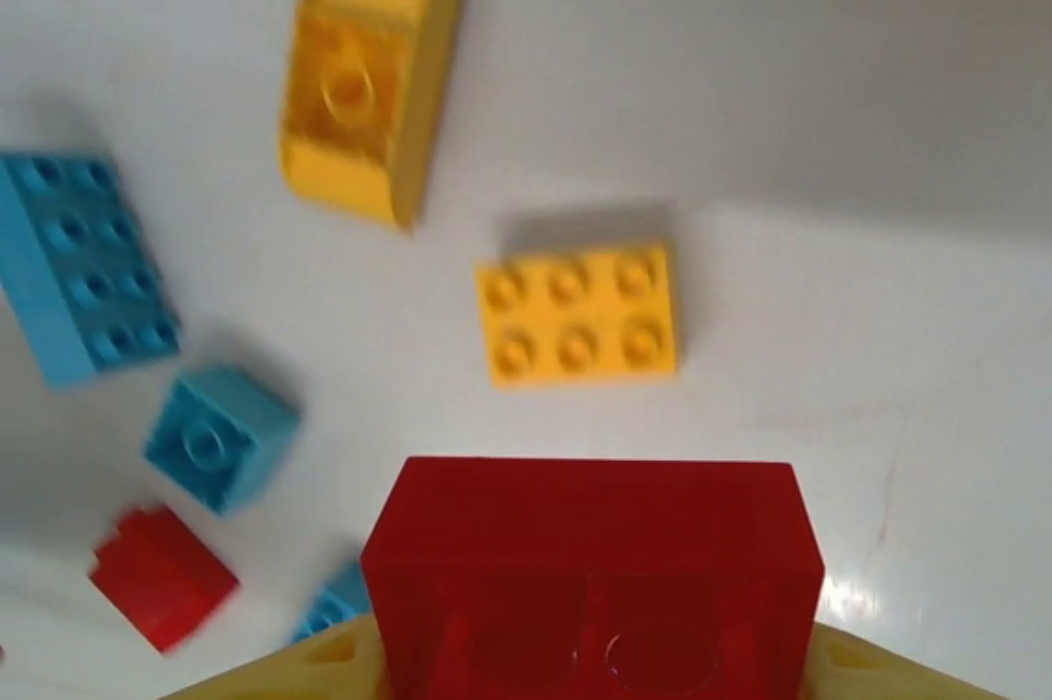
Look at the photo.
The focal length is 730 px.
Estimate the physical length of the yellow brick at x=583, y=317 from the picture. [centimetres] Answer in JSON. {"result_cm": 4.7}
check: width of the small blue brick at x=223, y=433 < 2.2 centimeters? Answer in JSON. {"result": false}
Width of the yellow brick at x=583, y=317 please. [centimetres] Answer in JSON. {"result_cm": 2.9}
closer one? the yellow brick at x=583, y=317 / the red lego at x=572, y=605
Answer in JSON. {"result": "red lego"}
